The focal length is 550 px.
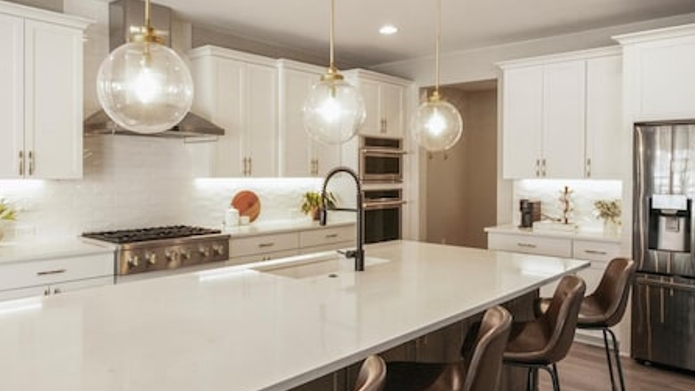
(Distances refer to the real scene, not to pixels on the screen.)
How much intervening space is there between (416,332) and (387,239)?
4.20 meters

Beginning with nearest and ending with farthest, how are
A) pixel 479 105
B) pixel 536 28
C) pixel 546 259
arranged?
pixel 546 259 < pixel 536 28 < pixel 479 105

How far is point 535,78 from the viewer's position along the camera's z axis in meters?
4.92

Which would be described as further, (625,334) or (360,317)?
(625,334)

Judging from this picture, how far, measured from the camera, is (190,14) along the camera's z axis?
4.36 metres

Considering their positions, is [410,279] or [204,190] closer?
[410,279]

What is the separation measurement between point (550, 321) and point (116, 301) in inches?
73.3

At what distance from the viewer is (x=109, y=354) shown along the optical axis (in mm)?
1438

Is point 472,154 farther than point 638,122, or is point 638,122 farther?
point 472,154

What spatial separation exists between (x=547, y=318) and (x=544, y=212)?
112 inches

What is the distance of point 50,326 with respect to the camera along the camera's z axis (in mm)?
1677

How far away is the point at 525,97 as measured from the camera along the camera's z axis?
4983 millimetres

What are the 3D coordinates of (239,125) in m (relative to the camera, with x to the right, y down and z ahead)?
(-0.93, -0.60, 4.65)

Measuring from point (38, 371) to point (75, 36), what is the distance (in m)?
2.99

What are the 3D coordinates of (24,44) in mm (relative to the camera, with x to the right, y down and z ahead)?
(-2048, -958, 3406)

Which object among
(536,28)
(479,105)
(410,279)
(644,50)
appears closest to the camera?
(410,279)

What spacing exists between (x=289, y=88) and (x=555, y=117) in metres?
2.41

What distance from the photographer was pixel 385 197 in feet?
19.4

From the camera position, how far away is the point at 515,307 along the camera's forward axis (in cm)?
301

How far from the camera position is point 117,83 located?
6.04 ft

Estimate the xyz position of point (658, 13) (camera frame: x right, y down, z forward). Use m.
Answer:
(2.50, -1.47, 4.38)

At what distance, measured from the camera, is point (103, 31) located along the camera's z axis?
159 inches

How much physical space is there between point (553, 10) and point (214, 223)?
10.9ft
